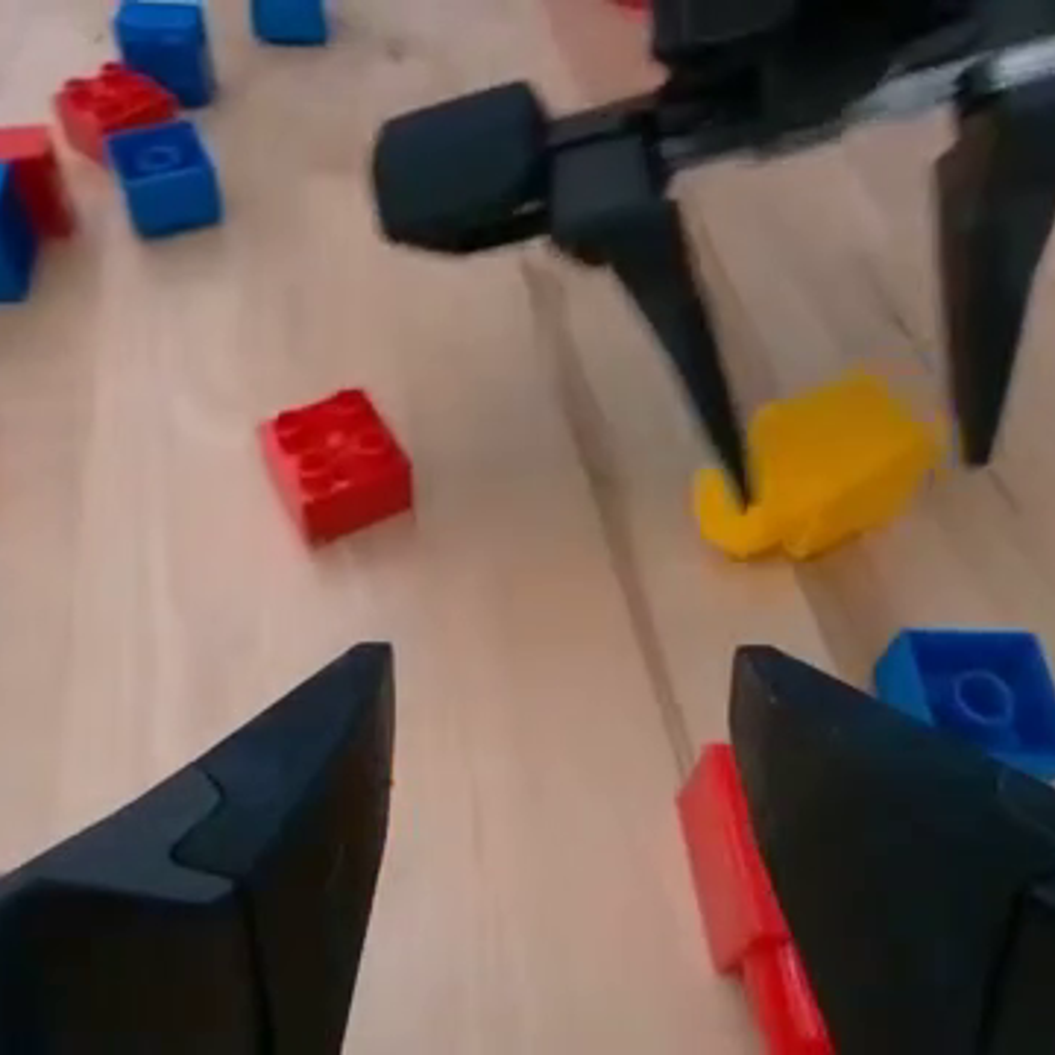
**Does nudging the red block seen at (332, 452) on its right side, as the camera sees it, move it farther or closer, relative to the small yellow block seen at (839, 449)?**
Farther

**To stop the red block seen at (332, 452) from being pushed sideways into the blue block seen at (965, 678), which side of the red block seen at (332, 452) should a stopper go on, right or left, as the camera sees it?**
Right

**Swinging the camera right or left would put the small yellow block seen at (839, 449) farther from the centre of view. Which is it?**
Left

**Measuring distance in pixels from the image's bottom edge, which of the red block seen at (332, 452) or the blue block seen at (965, 678) is closer?**
The blue block

